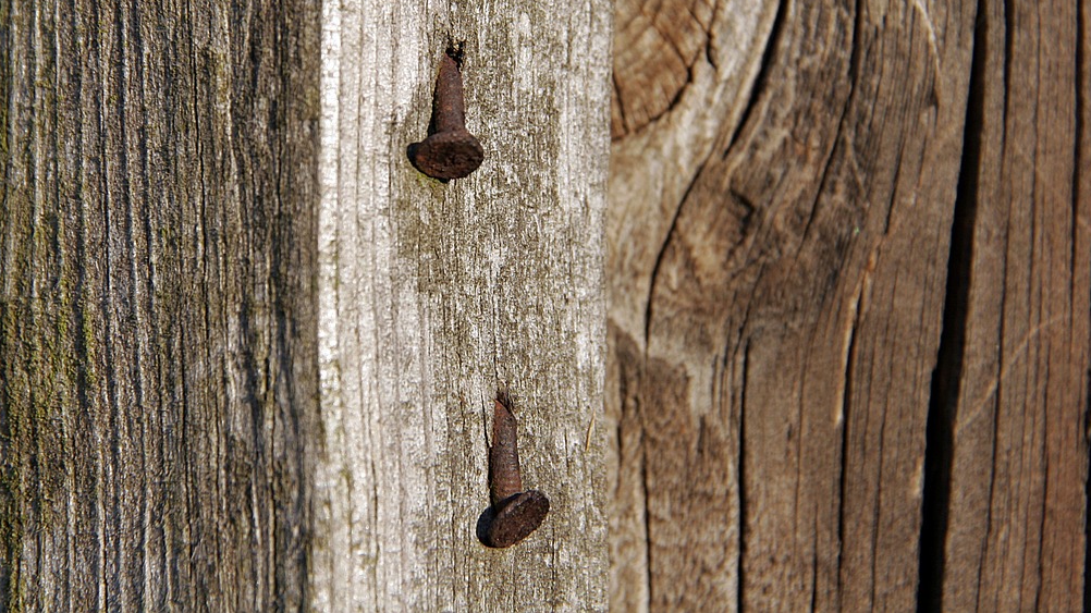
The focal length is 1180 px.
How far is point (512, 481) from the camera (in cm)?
15.8
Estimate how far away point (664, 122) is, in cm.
18.8
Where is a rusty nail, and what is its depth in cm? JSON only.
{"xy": [509, 483], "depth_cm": 15.7}
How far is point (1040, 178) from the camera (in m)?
0.20
